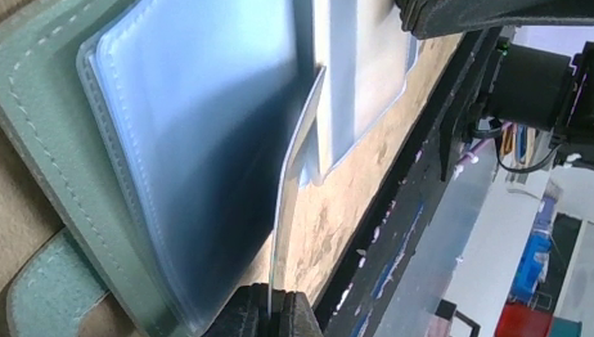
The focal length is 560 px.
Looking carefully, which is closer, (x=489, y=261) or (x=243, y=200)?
(x=243, y=200)

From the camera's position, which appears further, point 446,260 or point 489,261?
point 489,261

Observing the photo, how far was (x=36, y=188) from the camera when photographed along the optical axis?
95 mm

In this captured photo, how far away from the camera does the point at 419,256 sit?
1.614 feet

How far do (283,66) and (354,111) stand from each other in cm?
3.9

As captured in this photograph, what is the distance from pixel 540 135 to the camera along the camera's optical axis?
494mm

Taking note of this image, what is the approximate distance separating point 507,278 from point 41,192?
2774mm

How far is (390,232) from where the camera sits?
36.1 centimetres

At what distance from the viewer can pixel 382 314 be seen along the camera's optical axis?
0.41 metres

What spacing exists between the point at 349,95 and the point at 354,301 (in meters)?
0.20

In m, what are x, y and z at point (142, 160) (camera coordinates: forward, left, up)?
(0.099, 0.027, 0.001)

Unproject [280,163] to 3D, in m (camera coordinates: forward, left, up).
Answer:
(0.159, 0.005, 0.001)

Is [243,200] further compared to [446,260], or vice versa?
[446,260]

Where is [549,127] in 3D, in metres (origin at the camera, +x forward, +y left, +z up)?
(0.450, -0.205, 0.032)

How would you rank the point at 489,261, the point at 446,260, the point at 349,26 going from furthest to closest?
1. the point at 489,261
2. the point at 446,260
3. the point at 349,26

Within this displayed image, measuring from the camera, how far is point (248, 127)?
0.13 metres

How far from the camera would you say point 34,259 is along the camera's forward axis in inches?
3.87

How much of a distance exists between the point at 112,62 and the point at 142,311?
0.06 m

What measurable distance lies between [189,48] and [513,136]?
445 millimetres

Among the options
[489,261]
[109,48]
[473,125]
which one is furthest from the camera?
[489,261]

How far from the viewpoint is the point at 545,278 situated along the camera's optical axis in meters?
2.77

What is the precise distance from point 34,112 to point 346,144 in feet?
0.37

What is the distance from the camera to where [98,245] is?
102 mm
